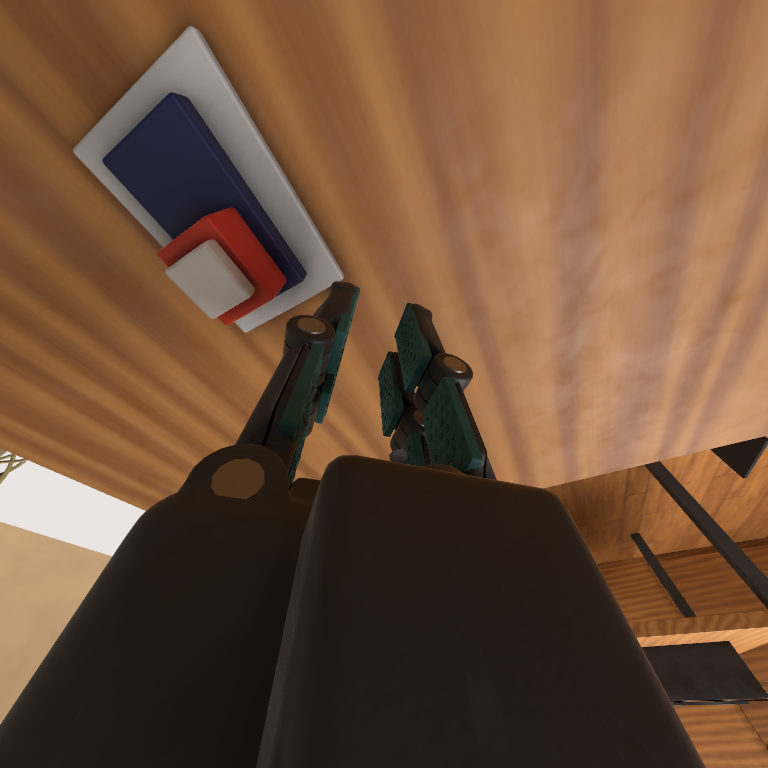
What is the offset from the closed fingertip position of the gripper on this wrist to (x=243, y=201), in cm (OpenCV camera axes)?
(-6.6, -8.1, 0.8)

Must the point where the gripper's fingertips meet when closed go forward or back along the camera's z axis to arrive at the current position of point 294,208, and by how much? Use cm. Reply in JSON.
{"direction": "forward", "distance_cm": 2.2}

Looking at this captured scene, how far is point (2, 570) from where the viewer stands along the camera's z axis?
6.604 feet

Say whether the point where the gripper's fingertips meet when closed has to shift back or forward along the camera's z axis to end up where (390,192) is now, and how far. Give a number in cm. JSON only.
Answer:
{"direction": "forward", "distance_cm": 2.4}

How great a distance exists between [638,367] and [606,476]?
2.062 metres

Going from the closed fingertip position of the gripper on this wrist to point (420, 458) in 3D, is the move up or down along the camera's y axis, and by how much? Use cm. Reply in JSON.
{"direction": "down", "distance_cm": 4.2}

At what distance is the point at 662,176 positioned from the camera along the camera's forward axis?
6.15 inches

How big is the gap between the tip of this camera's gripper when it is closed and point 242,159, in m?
0.123

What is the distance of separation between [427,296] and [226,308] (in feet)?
0.426

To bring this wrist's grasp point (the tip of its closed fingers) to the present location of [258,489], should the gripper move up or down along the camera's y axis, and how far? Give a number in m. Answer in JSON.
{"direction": "down", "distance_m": 0.032}

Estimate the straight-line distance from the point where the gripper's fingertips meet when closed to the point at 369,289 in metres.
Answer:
0.081

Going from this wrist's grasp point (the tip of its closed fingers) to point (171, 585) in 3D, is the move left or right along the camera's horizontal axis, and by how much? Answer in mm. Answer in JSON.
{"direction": "left", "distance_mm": 18}

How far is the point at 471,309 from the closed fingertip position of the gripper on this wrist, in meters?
0.111

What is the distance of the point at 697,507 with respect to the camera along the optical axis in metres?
1.413

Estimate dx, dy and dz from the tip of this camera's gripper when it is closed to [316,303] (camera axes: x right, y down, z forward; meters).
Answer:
(-0.043, -0.045, 0.067)

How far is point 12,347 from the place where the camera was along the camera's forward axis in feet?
0.730

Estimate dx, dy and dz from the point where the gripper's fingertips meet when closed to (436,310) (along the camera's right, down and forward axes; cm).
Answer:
(4.7, -4.1, 7.2)

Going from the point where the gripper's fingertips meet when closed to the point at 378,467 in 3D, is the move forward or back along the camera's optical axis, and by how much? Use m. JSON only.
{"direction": "back", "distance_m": 0.105}

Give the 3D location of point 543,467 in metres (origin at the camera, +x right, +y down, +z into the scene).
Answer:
(0.201, 0.105, 0.343)

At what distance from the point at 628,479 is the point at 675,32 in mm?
2386
